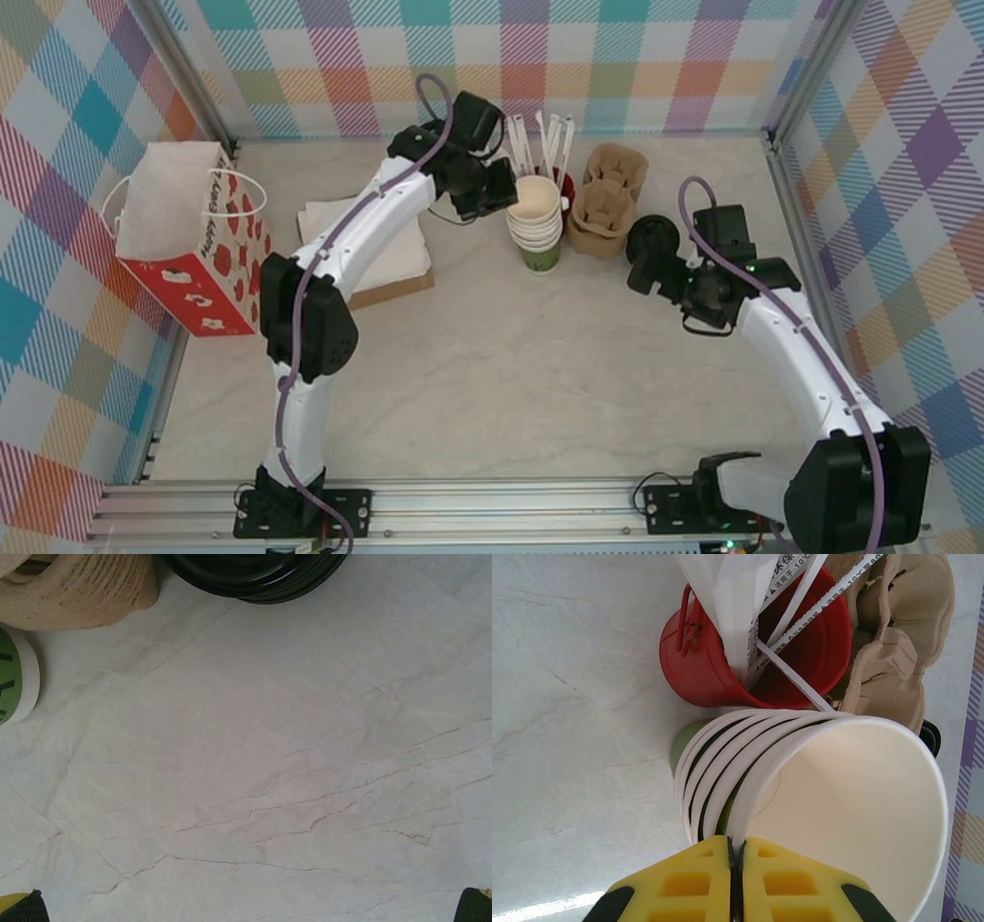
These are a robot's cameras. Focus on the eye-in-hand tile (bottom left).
Should the end effector go left or right so it's aligned with the carriers seen at (48, 565)?
=> left
In the hand cam, gripper up or down to aim squarely at the carriers seen at (48, 565)?
=> up
Along the gripper's pointing direction, how far is the fingertip plane from the carriers seen at (48, 565), in meters?
=> 0.111 meters
